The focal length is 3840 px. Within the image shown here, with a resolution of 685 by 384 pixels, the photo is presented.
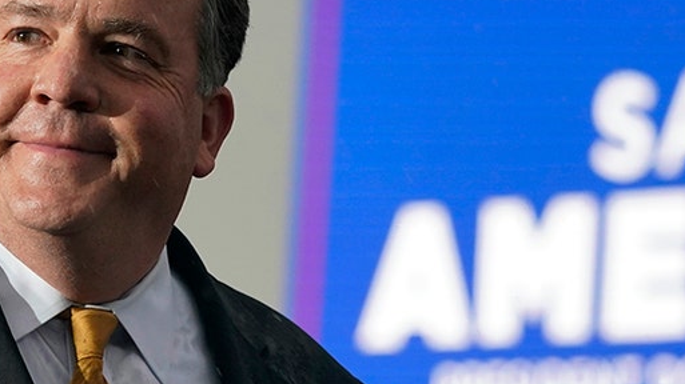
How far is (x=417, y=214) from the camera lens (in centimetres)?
1310

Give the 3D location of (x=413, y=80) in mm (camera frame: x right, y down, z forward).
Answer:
(245, -386, 13305)

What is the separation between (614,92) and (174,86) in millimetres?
9734

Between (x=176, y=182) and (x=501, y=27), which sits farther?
(x=501, y=27)

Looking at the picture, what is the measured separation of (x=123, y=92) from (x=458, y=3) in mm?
10446

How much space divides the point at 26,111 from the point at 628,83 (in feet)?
32.3

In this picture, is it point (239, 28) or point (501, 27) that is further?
point (501, 27)

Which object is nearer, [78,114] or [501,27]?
[78,114]

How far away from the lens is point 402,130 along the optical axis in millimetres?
13320

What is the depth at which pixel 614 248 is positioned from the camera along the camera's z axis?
1235 cm

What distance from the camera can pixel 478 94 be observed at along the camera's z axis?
42.9ft

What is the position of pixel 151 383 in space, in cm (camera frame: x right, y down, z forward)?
(-14, 14, 287)

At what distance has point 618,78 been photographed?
1259 cm

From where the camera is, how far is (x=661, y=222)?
1218 centimetres

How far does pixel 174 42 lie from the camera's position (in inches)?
114

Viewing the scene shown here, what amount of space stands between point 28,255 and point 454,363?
393 inches

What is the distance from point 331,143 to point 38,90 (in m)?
10.7

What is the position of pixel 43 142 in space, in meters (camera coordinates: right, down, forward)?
(-0.21, -0.04, 2.73)

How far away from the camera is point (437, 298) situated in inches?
505

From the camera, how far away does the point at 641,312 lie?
1220cm

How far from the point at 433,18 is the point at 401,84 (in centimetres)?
26
